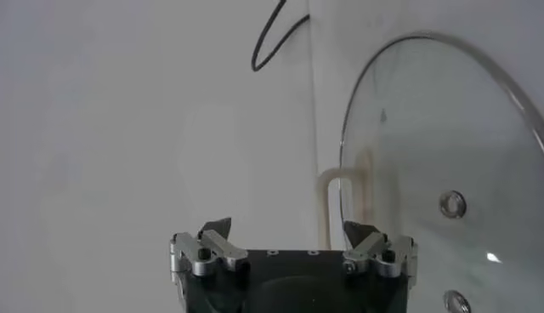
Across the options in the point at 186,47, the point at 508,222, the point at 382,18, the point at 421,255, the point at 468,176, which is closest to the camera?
the point at 508,222

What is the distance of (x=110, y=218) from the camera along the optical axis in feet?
1.65

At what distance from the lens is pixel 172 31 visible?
48.8cm

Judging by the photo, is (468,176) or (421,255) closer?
(468,176)

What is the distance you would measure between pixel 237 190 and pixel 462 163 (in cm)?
41.0

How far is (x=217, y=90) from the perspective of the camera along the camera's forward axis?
50.7cm

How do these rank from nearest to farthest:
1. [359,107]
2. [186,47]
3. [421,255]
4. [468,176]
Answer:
[468,176] < [421,255] < [359,107] < [186,47]

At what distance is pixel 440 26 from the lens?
167mm

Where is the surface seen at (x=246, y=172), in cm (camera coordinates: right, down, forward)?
(-5.1, 2.7, 52.1)

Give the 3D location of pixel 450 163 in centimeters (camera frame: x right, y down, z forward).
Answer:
(10.5, 0.4, 16.4)

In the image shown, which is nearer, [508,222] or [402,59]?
[508,222]

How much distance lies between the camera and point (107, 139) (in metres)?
0.49

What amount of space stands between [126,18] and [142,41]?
46 mm

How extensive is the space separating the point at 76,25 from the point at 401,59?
524 mm

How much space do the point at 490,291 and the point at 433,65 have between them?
5.12 inches

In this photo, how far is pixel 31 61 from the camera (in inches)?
18.22

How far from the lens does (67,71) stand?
470 millimetres

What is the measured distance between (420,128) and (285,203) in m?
0.36

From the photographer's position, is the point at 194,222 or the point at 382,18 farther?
the point at 194,222

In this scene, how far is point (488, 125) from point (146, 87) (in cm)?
49.3

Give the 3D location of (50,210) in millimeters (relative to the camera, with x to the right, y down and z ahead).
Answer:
(-395, 93, 490)

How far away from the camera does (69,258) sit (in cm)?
50.1

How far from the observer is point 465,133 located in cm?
15.1
